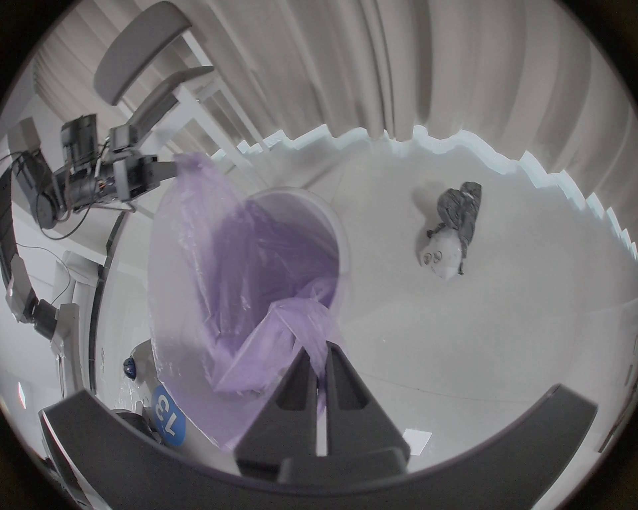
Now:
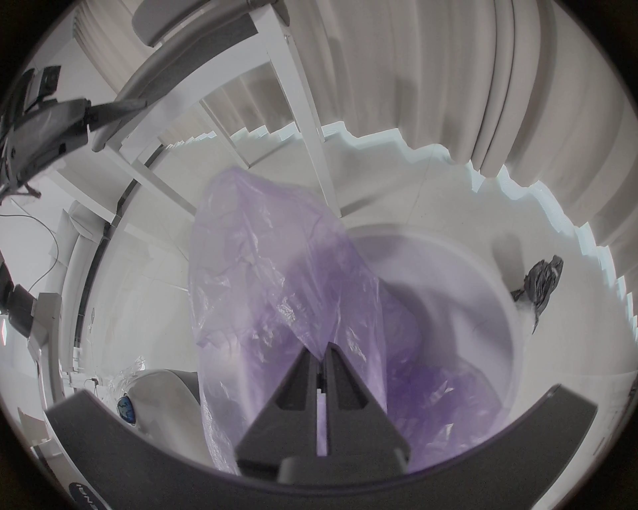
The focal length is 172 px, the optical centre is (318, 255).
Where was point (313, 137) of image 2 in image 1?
[237, 154]
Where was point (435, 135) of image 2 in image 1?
[353, 121]
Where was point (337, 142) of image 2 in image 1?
[280, 148]
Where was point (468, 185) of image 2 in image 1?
[389, 153]
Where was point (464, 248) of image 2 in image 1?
[298, 188]
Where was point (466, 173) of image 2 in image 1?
[385, 143]
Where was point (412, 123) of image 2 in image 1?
[328, 116]
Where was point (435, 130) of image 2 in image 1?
[351, 117]
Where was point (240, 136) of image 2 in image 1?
hidden
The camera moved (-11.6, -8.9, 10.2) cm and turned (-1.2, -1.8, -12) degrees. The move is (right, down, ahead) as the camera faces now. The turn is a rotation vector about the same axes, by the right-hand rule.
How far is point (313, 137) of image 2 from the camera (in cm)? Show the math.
Same point in image 1: (237, 154)
Lens distortion: too large to triangulate
Depth by eye: about 24.3 cm
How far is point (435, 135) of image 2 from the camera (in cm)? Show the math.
Same point in image 1: (353, 121)
Lens distortion: too large to triangulate
Depth by eye: about 39.2 cm
